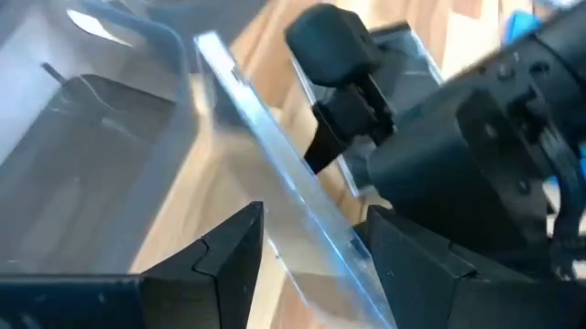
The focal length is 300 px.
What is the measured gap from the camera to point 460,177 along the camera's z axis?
85 mm

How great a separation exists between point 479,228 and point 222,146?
199 millimetres

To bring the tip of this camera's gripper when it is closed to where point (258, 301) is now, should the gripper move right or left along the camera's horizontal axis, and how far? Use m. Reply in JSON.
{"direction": "left", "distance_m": 0.036}

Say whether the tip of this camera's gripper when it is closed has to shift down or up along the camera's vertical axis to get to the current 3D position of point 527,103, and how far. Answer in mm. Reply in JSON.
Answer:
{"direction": "up", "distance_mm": 41}

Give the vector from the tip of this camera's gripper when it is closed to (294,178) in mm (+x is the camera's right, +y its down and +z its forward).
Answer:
(-10, -15, 3)

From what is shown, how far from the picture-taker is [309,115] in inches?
10.38

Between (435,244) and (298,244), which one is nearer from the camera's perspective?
(435,244)

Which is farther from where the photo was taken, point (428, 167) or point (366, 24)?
point (366, 24)

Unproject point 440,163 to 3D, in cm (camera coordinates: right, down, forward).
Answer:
(4.2, -0.1, 8.6)

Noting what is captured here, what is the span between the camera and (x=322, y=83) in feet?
0.47

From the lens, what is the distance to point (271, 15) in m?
0.30

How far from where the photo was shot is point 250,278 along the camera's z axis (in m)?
0.09

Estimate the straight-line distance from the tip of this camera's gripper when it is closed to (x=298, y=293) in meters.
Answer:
0.12

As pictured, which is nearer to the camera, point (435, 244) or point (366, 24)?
point (435, 244)

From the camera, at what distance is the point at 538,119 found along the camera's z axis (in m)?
0.10

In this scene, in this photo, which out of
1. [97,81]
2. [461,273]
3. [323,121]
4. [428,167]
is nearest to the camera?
[461,273]

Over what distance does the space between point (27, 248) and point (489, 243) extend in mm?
275

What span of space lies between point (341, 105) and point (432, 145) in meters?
0.07

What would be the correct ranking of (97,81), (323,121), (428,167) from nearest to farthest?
(428,167), (323,121), (97,81)

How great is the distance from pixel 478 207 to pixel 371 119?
2.72 inches

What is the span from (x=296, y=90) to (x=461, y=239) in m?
0.21

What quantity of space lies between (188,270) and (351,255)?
65mm

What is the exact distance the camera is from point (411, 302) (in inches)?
2.96

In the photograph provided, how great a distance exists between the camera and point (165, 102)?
256mm

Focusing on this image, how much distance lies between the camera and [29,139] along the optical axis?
233mm

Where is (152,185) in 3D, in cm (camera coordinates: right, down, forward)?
(-11.1, 1.4, 22.9)

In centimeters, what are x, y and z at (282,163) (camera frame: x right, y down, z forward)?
(-0.5, -0.2, 11.4)
